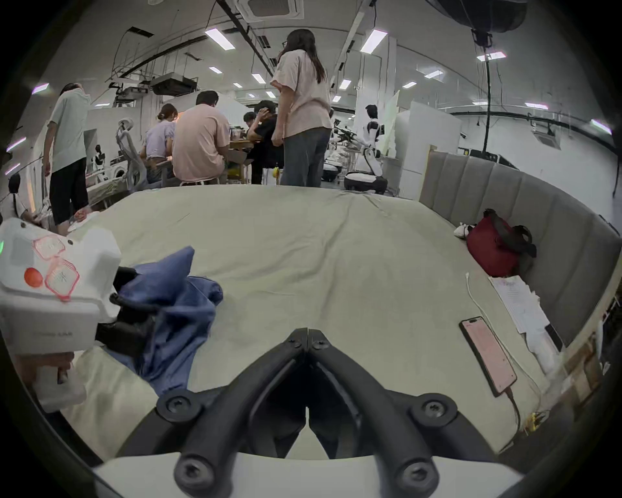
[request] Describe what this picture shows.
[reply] A gripper is held over a bed with a pale cover and a few items on it, while several people sit and stand in a large workspace behind it.
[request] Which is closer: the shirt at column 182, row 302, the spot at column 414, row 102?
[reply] The shirt at column 182, row 302.
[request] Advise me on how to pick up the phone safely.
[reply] Grip its edges gently and mind the attached cable.
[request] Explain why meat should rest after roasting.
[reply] Resting helps the meat keep its juices when it is sliced.
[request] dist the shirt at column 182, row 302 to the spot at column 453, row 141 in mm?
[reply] About 3782 millimeters.
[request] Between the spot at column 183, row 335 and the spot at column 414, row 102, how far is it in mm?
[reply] About 3569 millimeters.
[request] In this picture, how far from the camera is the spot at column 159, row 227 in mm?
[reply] About 473 millimeters.
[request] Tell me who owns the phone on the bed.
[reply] Can't tell from the photo.
